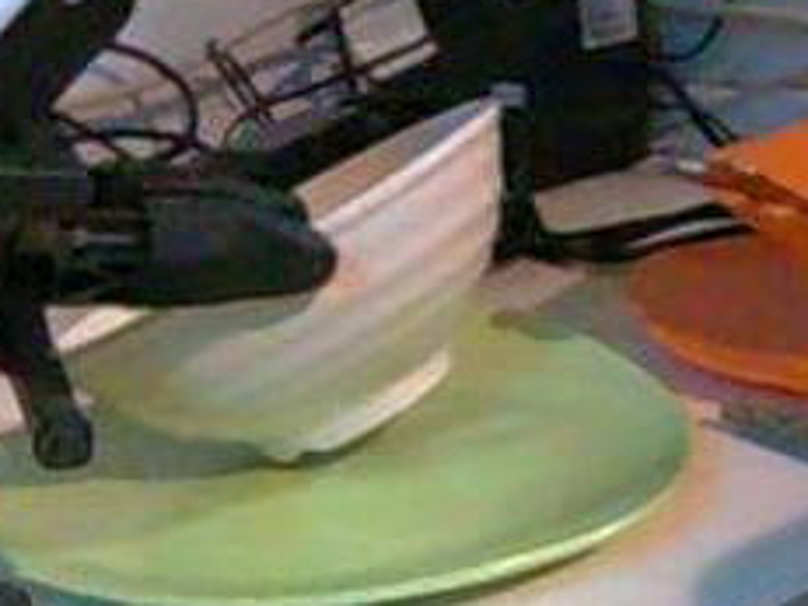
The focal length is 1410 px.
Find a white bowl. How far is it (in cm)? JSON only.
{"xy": [302, 373], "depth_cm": 38.7}
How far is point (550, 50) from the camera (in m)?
0.751
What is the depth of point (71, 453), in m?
0.309
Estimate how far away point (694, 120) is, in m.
0.732
